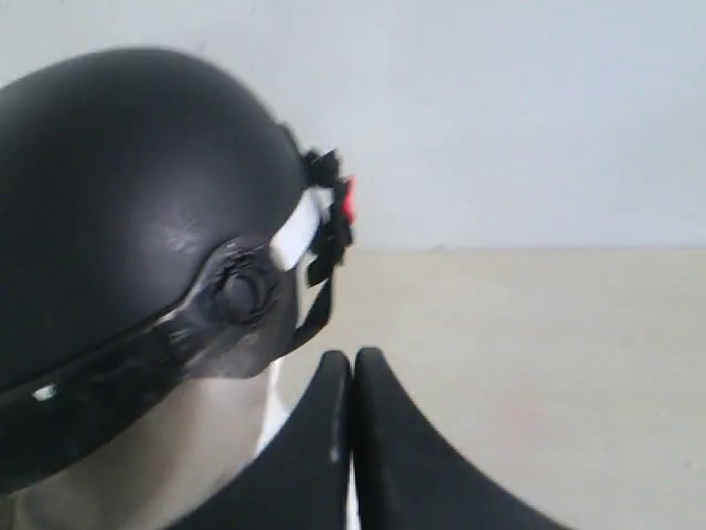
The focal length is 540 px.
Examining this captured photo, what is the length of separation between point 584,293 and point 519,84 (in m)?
0.25

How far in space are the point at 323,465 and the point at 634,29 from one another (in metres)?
0.60

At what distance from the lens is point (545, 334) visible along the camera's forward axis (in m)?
0.60

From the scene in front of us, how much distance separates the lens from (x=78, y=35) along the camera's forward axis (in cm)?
75.1

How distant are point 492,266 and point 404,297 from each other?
12.5 cm

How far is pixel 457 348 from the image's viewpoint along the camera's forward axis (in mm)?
610

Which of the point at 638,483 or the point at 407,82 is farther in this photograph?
the point at 407,82

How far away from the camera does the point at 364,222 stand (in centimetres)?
79.0

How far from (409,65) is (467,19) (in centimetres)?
8.1

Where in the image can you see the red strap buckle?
[350,199]

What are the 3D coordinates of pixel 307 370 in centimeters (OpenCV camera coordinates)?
(-5.2, 15.0, 63.7)

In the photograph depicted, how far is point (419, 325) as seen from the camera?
65.8 centimetres

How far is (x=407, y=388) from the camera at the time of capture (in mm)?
577

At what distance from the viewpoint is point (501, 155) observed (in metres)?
0.66

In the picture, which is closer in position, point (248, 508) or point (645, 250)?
point (248, 508)

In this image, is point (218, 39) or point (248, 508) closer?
point (248, 508)

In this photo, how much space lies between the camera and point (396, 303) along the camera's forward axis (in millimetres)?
707

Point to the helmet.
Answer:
[122, 199]

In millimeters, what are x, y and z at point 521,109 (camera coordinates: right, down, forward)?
(194, -151, 623)
